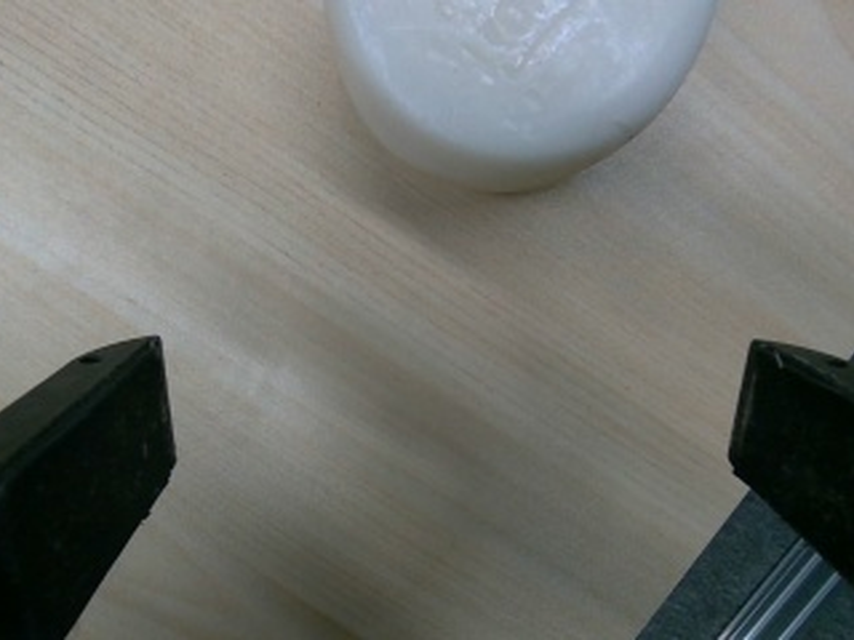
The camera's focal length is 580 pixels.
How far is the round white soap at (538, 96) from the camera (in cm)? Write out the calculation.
True size ≈ 5.2 cm
Edges: (353, 96), (668, 96)
Size in pixels = 668 - 353 = 315 px
Depth = focal length × true size / size in pixels = 580 × 5.2 / 315 = 9.6 cm
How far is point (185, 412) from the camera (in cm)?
13.9
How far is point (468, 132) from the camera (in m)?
0.09
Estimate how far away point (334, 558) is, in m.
0.14
